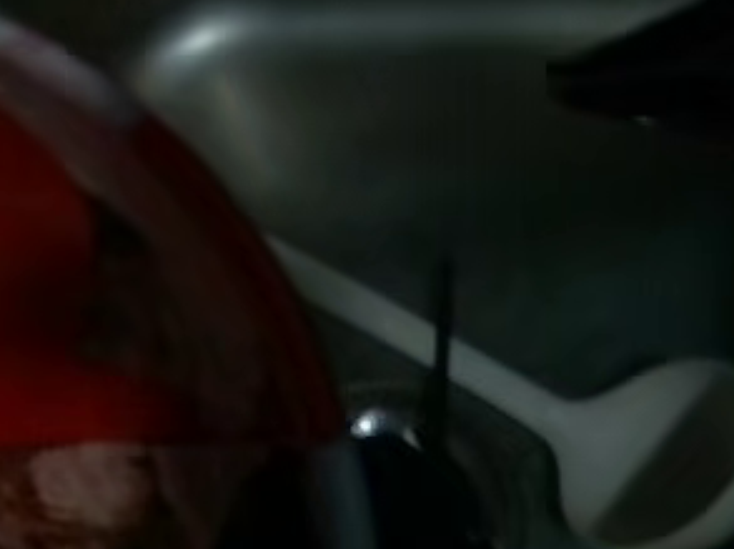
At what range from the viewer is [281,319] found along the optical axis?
88 mm

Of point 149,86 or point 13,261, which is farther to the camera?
point 149,86

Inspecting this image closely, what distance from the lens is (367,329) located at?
15.53 inches

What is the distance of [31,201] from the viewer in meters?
0.131

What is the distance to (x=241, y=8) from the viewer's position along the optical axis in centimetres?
45.2

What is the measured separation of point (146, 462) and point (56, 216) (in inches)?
1.40

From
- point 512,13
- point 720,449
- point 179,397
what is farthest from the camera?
point 512,13

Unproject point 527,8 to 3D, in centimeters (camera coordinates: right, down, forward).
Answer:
(6.4, -10.8, 43.5)

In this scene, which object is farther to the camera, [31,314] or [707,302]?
[707,302]

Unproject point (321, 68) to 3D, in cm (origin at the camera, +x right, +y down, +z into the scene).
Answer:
(-2.1, -9.0, 45.6)

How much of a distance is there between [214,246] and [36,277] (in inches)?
2.35

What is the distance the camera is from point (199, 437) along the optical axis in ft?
0.413

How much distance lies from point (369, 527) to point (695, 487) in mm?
286

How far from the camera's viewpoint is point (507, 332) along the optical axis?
1.279 feet

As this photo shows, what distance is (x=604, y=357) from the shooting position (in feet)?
1.243

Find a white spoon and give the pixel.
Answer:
(665, 462)

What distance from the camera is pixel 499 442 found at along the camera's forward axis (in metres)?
0.369

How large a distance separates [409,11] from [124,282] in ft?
1.122
